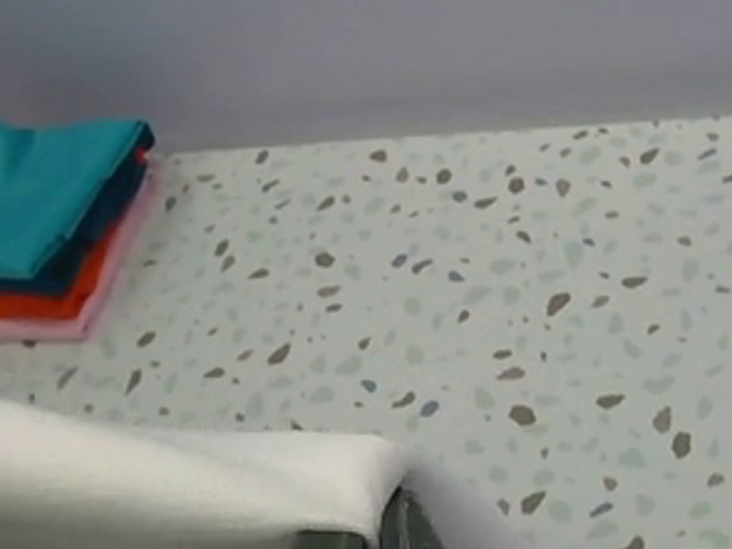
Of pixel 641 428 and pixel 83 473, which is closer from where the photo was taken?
pixel 83 473

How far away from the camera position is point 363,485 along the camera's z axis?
13.3 cm

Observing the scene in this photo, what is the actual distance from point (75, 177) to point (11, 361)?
0.593 feet

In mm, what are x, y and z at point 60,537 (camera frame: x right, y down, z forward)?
(-43, 37, 135)

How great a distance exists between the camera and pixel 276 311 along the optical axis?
2.753 ft

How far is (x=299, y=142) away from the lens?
1021 millimetres

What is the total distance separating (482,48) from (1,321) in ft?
1.65

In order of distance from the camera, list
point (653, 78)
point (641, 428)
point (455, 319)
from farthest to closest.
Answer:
point (653, 78)
point (455, 319)
point (641, 428)

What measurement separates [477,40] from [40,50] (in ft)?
1.49

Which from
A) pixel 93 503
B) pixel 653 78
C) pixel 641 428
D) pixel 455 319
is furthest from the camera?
pixel 653 78

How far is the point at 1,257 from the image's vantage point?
0.84 metres

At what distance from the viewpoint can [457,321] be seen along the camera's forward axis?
30.26 inches

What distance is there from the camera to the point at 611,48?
0.84m

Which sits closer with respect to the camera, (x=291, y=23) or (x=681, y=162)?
(x=681, y=162)

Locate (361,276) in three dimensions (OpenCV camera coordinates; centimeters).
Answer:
(-0.4, 0.4, 83.5)

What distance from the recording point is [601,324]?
722 millimetres

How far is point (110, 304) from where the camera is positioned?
91.8 cm

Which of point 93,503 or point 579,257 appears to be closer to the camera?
point 93,503

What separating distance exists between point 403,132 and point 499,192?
0.16 m

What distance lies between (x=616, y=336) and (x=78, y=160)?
51.9 centimetres

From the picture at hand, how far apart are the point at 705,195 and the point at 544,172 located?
13.8 cm

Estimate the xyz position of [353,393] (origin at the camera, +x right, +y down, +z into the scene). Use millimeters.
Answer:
(-10, 93, 753)

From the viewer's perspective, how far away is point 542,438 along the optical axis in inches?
26.51
